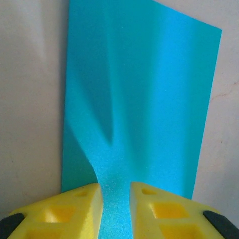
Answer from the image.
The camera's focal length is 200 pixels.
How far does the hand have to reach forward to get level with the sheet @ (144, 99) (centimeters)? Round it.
2
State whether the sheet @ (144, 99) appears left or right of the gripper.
right
